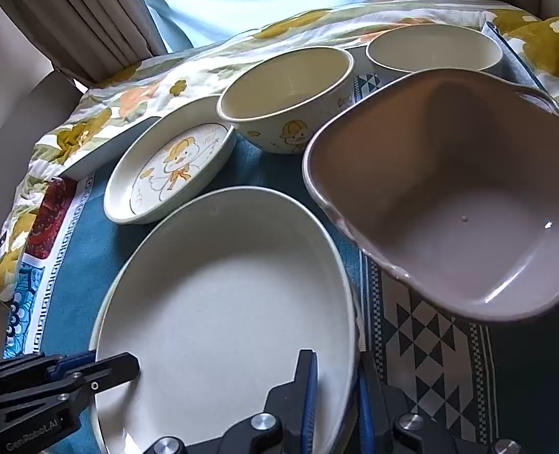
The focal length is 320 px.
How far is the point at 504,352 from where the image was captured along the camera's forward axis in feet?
0.398

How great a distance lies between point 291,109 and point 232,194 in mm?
77

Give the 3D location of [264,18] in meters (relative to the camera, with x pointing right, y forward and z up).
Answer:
(-0.113, 1.216, 0.964)

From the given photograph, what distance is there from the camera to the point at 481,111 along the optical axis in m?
0.169

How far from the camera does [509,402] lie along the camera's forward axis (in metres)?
0.106

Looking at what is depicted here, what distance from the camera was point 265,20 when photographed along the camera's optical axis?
4.017ft

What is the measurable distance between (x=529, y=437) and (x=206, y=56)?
121.5 centimetres

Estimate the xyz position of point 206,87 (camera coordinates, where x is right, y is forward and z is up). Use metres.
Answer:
(-0.237, 0.891, 0.435)

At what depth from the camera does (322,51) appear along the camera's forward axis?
25.2cm

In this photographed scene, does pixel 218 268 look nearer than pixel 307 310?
No

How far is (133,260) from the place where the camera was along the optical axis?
0.625 ft

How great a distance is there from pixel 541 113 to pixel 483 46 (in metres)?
0.114

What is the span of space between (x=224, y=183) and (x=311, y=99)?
118 millimetres

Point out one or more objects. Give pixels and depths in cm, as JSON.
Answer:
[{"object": "white ramekin", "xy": [435, 52], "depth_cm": 24.0}, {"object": "duck-print plate", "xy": [173, 168], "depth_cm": 33.2}, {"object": "cream duck bowl", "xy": [289, 91], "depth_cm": 28.3}, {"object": "mauve square bowl", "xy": [466, 188], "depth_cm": 18.2}]

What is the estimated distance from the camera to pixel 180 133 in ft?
1.210

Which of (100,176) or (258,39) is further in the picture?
(258,39)

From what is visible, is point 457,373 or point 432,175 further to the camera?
point 432,175

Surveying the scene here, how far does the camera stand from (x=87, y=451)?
18.6 cm
